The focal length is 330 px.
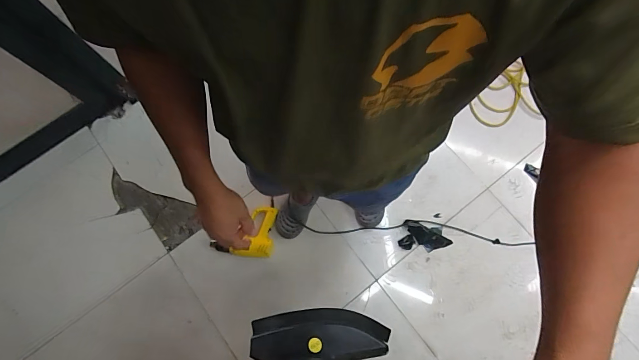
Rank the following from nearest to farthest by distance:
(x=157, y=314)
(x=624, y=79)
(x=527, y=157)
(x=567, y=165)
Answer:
(x=624, y=79) → (x=567, y=165) → (x=157, y=314) → (x=527, y=157)

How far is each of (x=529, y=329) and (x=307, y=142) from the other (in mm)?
1318

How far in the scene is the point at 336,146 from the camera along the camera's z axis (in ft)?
1.290

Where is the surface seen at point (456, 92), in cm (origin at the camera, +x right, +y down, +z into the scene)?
(13.1, -8.4, 32.0)

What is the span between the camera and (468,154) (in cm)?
157.2

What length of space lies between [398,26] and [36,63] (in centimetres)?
158.8

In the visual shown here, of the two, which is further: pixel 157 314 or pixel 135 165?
pixel 135 165

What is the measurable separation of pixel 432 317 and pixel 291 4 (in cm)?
129.9

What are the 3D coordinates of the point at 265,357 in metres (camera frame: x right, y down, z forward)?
(-0.101, 0.330, 0.621)

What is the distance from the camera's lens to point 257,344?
63.2 centimetres

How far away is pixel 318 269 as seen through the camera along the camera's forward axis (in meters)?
1.377

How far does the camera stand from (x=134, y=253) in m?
1.350

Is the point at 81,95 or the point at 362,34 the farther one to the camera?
the point at 81,95

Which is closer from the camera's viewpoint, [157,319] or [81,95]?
[157,319]

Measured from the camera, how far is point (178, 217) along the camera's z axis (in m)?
1.418

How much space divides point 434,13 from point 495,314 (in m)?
1.349

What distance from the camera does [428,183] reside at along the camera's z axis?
4.547 ft

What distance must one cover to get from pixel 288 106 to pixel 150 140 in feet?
4.649

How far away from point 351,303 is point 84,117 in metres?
1.403

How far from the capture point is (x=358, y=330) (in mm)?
639

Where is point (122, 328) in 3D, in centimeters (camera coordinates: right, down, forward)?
(-78.7, 59.5, 133.6)

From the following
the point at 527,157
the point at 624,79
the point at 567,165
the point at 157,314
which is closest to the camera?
the point at 624,79

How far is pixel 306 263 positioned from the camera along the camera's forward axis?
54.70 inches
